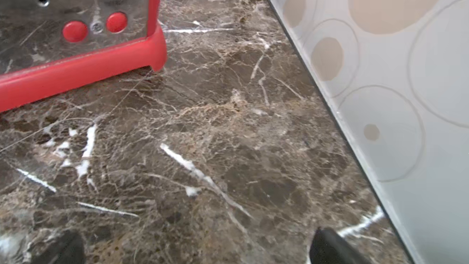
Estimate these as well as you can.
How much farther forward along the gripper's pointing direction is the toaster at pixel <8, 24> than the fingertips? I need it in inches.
2.8in
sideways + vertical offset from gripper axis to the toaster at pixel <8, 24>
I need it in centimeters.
Left: 10.6cm, up: 6.7cm
